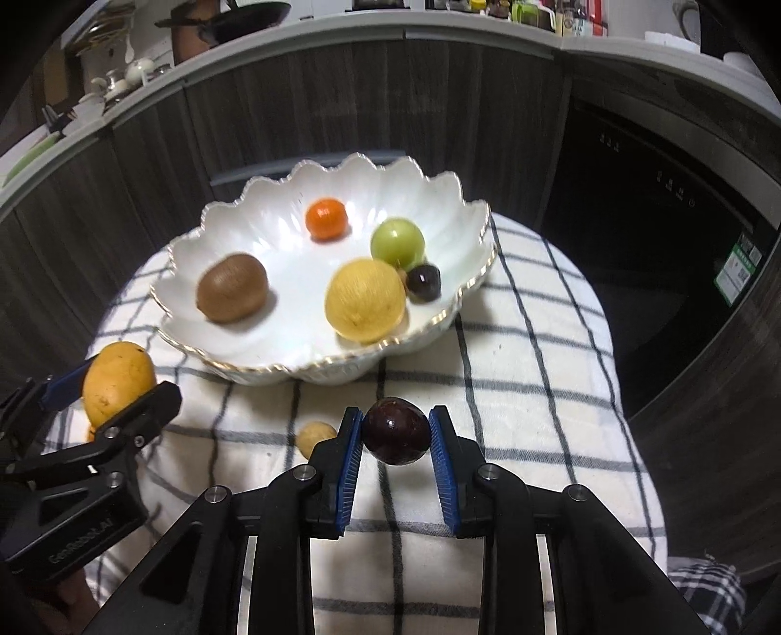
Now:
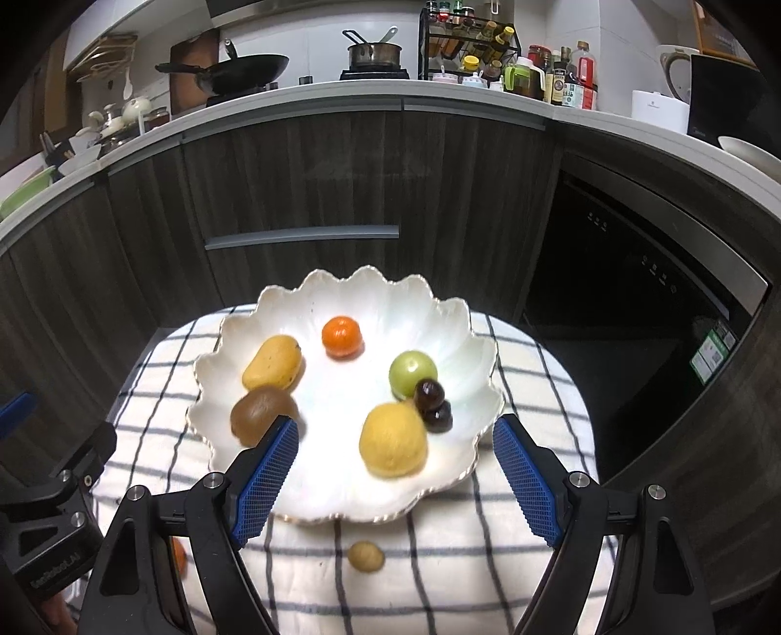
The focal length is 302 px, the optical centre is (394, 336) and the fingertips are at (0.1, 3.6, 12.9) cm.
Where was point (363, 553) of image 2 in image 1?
[313, 433]
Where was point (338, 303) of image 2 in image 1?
[327, 192]
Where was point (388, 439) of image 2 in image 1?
[354, 285]
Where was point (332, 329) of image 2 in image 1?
[315, 210]
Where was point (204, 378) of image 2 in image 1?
[178, 259]
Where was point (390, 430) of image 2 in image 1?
[357, 275]
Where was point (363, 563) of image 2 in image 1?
[313, 446]
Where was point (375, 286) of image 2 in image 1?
[365, 175]
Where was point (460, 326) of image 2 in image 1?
[450, 199]
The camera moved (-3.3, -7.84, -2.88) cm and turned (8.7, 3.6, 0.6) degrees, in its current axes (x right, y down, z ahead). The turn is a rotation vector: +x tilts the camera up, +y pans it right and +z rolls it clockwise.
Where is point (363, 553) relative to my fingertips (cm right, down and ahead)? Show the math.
In image 1: (313, 433)
Lens distortion: large, but it mostly cancels out here
Corrected for the turn = (313, 433) rotated by (-8.7, -3.6, -0.6) degrees = (288, 490)
Parallax in x = 288 - 363 = -75 px
Pixels from centre = 288 - 394 = -106 px
Depth = (focal length * move right - pixels from centre * move ahead) / parallax = (302 * (-3.3) - (-106) * (-2.88)) / (-75) = (-996.6 - 305.28) / (-75) = -1301.88 / (-75) = 17.4 cm
Right of the camera ≈ -2.2 cm
Down from the camera ≈ 15.5 cm
From the fingertips = (right, down, depth) - fingertips = (-2.2, 15.5, 17.4) - (0.1, 3.6, 12.9) = (-2.3, 11.9, 4.5) cm
Between the fingers? no
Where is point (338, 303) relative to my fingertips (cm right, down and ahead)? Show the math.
In image 1: (327, 192)
Lens distortion: too large to triangulate
Estimated depth ≈ 36.8 cm
Right of the camera ≈ -7.0 cm
Down from the camera ≈ -4.1 cm
From the fingertips = (right, down, depth) - fingertips = (-7.0, -4.1, 36.8) - (0.1, 3.6, 12.9) = (-7.1, -7.7, 23.9) cm
Between the fingers? no
